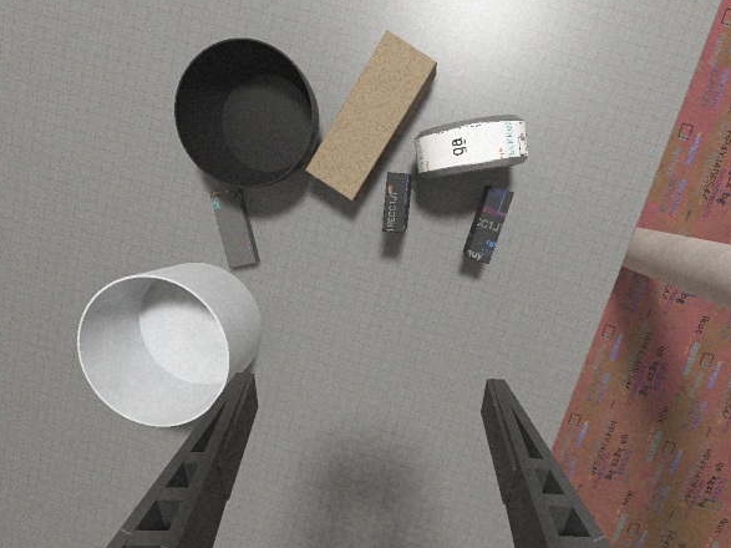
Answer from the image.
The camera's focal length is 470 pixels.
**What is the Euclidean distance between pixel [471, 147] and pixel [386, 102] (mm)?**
85

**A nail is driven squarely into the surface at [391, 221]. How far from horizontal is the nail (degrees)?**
90

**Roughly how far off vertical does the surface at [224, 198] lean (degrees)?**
90

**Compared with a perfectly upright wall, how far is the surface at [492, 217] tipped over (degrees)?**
90

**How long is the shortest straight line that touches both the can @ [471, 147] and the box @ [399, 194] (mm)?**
7

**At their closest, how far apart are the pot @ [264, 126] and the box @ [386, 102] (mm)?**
4

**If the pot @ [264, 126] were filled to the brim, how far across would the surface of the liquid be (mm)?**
109

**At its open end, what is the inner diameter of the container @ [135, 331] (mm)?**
126

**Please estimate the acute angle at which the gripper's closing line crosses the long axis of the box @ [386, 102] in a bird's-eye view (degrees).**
60

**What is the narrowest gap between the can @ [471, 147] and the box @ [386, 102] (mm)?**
17

